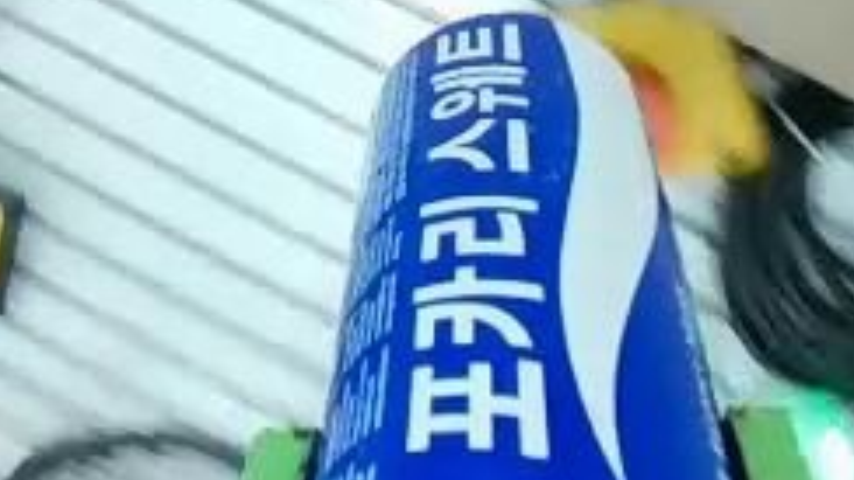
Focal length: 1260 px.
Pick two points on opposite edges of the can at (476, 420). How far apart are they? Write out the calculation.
True size ≈ 4.0 cm
Edge pixels: (323, 429), (715, 406)
Size in the image = √((715 − 323)² + (429 − 406)²) = 393 px
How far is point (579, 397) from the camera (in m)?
0.117
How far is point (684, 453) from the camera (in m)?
0.114
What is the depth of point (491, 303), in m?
0.131
